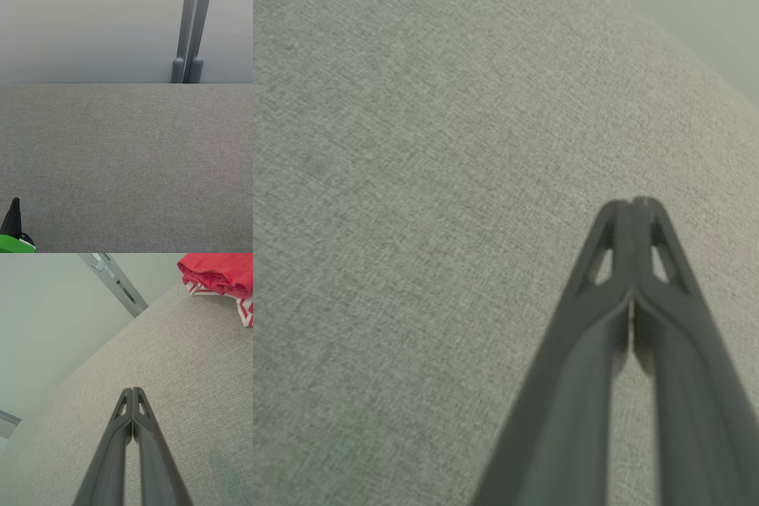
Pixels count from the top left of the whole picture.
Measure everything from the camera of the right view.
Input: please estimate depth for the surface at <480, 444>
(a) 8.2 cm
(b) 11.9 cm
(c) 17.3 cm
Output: c
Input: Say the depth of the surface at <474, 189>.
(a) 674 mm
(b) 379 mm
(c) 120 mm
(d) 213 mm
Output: d
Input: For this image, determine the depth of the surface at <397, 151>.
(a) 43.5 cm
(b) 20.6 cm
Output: b
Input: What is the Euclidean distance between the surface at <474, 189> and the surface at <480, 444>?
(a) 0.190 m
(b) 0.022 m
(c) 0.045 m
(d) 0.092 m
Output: d
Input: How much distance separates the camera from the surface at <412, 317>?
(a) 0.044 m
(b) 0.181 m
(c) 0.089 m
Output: b
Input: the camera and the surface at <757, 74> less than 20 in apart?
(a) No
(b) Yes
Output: a
